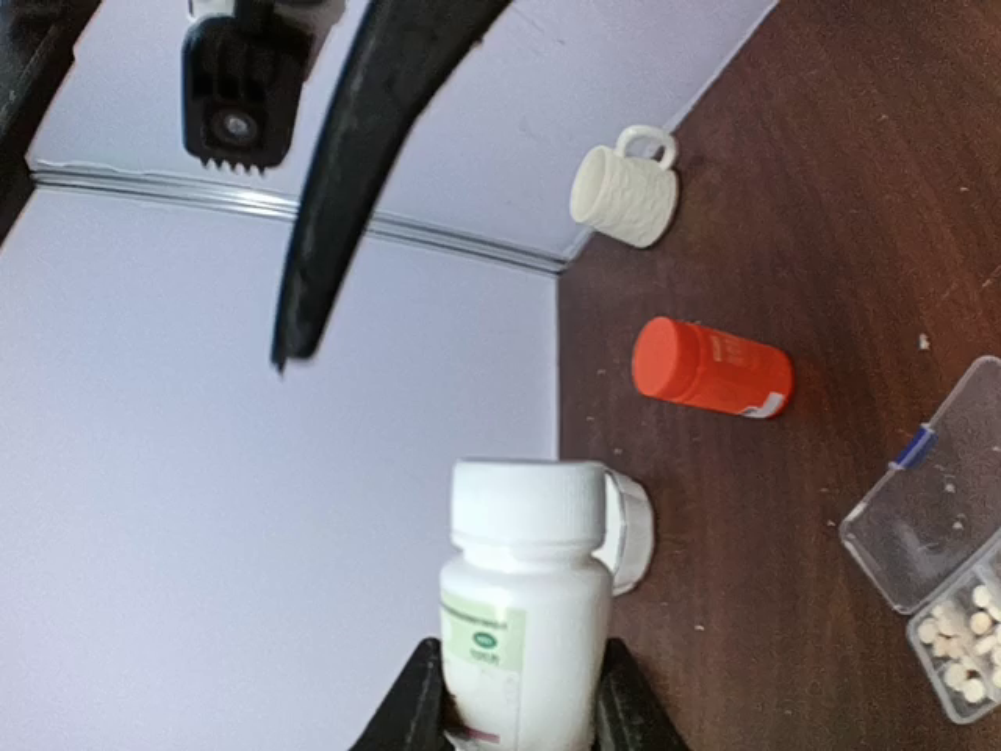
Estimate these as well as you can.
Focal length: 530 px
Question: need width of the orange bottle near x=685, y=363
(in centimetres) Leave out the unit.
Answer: 5.1

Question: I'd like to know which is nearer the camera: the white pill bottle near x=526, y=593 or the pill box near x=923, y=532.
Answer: white pill bottle

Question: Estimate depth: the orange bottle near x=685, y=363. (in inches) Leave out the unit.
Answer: 12.0

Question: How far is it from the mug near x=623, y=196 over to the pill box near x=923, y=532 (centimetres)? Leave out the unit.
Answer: 40.7

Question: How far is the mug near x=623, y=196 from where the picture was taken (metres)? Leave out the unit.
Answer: 0.500

